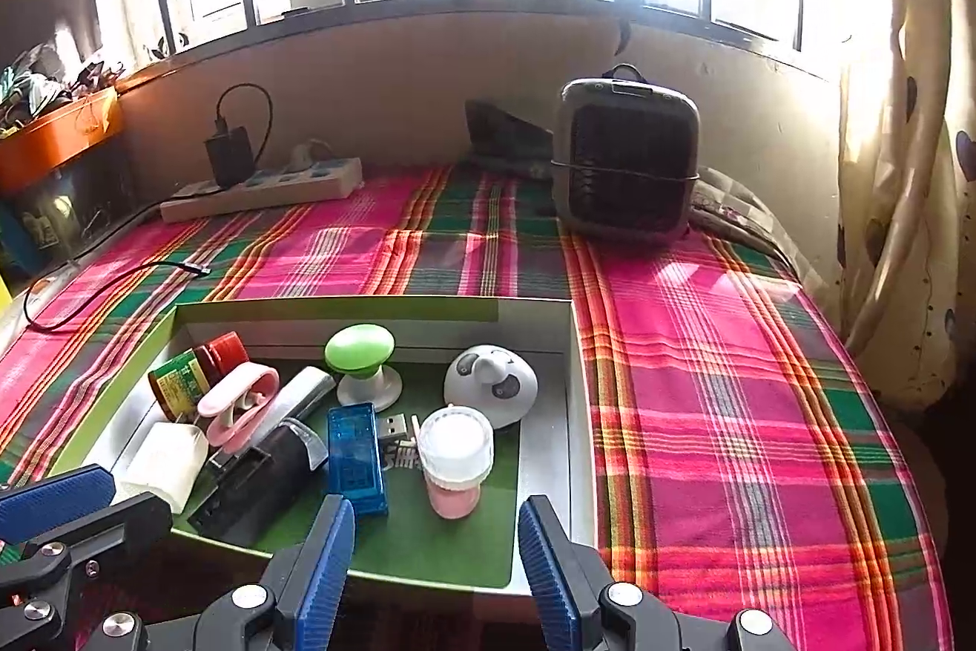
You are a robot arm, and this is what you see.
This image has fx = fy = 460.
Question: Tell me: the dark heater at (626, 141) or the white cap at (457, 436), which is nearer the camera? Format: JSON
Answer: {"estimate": "white cap"}

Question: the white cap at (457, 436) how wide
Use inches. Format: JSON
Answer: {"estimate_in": 1.1}

